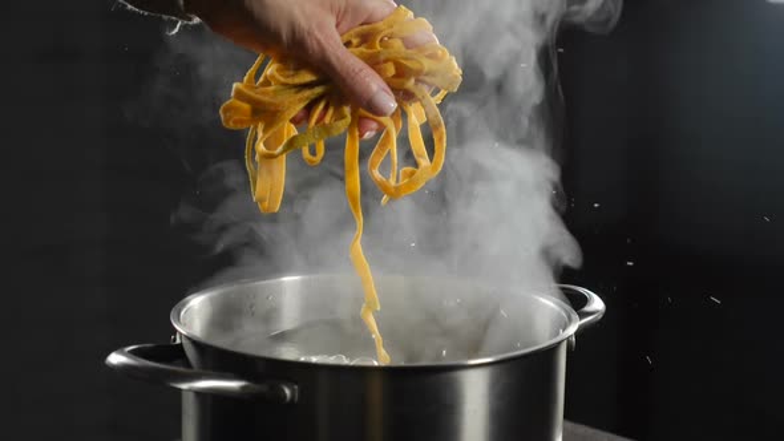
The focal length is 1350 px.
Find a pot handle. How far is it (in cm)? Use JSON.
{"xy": [193, 379], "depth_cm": 72.4}
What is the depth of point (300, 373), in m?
0.723
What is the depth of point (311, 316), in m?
0.925
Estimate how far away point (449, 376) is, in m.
0.729
